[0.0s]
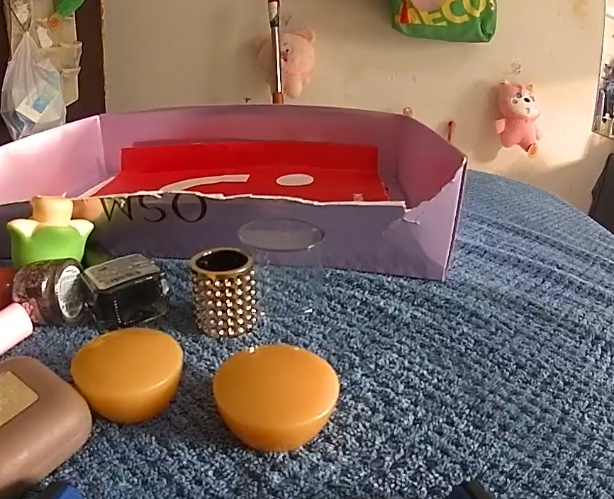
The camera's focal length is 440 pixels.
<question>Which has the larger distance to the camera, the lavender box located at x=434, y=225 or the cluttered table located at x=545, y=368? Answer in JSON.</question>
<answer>{"result": "lavender box"}</answer>
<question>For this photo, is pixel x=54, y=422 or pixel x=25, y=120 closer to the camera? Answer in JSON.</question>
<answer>{"result": "pixel x=54, y=422"}</answer>
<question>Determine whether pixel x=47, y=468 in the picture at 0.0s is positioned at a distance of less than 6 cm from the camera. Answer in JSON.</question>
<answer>{"result": false}</answer>
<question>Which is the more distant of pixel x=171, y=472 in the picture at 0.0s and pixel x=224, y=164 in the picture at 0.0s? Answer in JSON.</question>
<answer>{"result": "pixel x=224, y=164 in the picture at 0.0s"}</answer>
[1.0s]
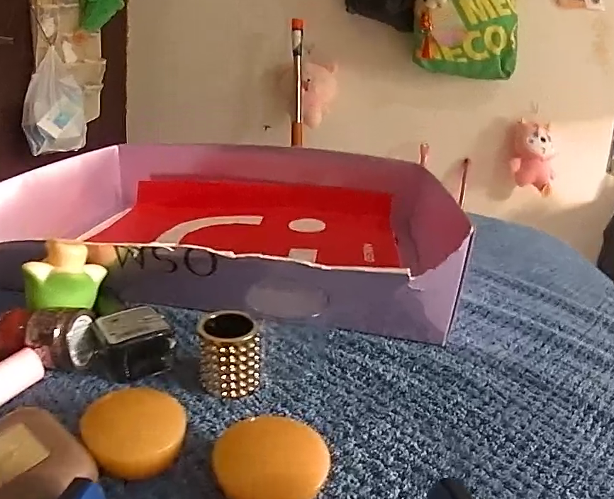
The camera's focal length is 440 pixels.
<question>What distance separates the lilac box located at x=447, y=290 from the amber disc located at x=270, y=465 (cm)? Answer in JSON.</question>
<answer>{"result_cm": 13.5}</answer>
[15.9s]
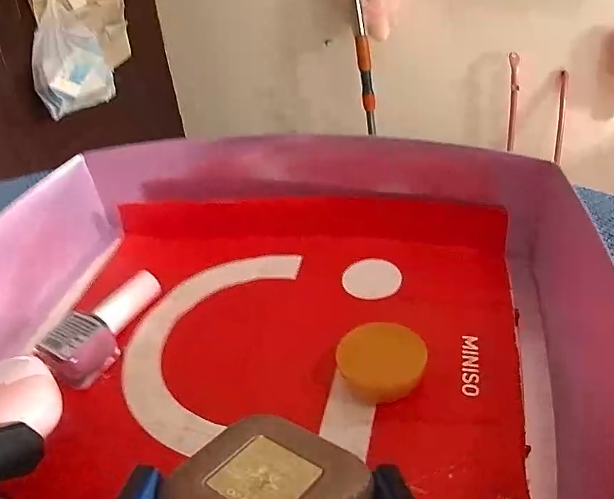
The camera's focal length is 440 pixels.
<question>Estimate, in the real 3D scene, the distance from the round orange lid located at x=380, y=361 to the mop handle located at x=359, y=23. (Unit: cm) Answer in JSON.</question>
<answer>{"result_cm": 109.0}</answer>
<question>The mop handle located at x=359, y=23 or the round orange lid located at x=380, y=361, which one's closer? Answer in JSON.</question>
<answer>{"result": "round orange lid"}</answer>
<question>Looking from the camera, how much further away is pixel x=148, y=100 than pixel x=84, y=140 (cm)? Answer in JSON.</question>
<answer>{"result_cm": 25.8}</answer>
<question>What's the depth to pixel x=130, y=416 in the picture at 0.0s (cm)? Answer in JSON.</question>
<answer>{"result_cm": 11.9}</answer>
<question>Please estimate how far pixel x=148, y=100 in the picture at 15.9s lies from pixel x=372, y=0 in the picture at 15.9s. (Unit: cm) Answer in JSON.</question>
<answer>{"result_cm": 73.9}</answer>
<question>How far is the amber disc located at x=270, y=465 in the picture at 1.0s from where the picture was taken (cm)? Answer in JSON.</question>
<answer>{"result_cm": 12.0}</answer>
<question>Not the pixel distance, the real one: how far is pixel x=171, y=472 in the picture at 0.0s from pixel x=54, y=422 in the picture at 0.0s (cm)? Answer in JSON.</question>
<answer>{"result_cm": 3.8}</answer>
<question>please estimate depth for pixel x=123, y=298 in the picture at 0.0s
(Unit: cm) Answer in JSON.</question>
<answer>{"result_cm": 17.0}</answer>
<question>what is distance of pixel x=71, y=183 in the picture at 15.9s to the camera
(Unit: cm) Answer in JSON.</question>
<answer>{"result_cm": 28.4}</answer>
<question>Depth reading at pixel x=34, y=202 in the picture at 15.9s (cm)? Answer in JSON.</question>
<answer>{"result_cm": 25.3}</answer>
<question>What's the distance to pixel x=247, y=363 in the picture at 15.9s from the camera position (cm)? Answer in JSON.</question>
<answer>{"result_cm": 19.7}</answer>
